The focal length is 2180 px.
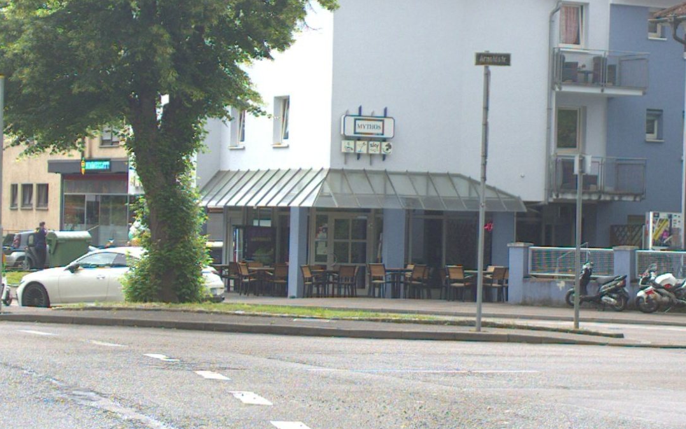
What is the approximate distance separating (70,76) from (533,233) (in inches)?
937

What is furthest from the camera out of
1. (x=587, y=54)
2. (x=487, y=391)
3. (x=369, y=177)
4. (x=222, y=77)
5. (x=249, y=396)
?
(x=587, y=54)

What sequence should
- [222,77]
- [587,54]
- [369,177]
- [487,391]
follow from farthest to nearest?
[587,54] → [369,177] → [222,77] → [487,391]

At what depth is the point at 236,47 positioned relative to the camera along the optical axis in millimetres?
39049

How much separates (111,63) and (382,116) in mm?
18079

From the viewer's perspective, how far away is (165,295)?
127 feet

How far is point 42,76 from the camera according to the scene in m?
38.0

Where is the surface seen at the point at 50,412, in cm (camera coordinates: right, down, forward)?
(-233, 157, 1736)

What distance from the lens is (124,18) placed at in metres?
37.3

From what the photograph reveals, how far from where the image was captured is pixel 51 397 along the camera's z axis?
1846cm

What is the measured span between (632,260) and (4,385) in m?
32.0

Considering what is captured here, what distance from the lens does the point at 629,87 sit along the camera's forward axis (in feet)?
194

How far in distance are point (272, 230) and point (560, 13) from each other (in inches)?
428

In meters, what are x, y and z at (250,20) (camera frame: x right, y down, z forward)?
(-1.68, -3.50, 39.66)

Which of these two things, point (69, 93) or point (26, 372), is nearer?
point (26, 372)

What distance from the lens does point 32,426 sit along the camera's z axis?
16039mm

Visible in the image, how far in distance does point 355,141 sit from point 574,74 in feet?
21.2

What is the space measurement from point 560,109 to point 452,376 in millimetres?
35315

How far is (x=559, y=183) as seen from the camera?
58471 millimetres

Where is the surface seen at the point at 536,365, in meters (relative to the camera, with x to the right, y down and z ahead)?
(2.32, 1.80, 26.24)

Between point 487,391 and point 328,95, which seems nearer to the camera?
point 487,391

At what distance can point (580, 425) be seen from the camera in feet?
58.1
